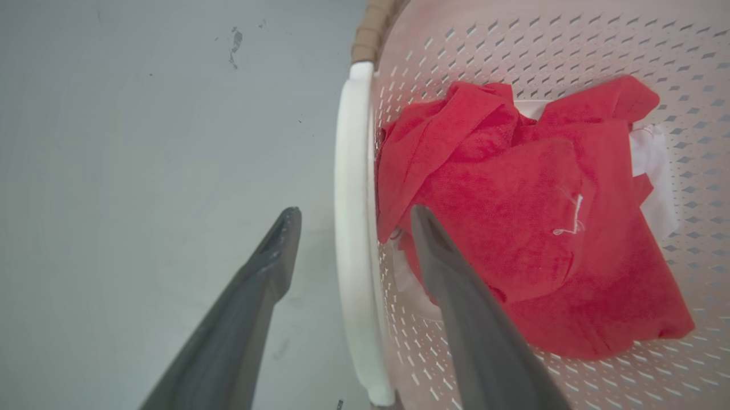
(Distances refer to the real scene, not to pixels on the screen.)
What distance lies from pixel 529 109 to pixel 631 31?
0.090m

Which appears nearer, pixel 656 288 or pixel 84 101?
pixel 656 288

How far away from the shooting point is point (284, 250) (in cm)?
8.5

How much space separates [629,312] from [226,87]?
42.0cm

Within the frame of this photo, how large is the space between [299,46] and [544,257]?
302 mm

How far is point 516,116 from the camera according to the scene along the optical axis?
8.55 inches

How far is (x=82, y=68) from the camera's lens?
12.55 inches

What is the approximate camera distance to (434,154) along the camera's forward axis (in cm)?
19.6

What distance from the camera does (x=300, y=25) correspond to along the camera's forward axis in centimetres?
30.2

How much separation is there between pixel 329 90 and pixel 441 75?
0.134 meters

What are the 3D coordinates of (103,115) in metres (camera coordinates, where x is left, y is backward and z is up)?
(0.301, -0.313, 0.094)

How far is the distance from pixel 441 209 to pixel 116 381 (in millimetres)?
370

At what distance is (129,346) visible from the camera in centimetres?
28.0

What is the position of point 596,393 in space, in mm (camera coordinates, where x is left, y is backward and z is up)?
(-147, -167, -125)

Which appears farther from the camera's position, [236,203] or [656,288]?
[236,203]

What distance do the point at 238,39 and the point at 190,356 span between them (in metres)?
0.342

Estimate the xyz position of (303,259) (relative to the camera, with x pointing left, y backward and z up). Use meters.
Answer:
(0.059, -0.276, -0.063)

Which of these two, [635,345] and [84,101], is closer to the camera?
[635,345]

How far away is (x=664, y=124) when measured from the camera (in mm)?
236

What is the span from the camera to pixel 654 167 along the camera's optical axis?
24.7cm

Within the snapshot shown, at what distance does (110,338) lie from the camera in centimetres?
28.1
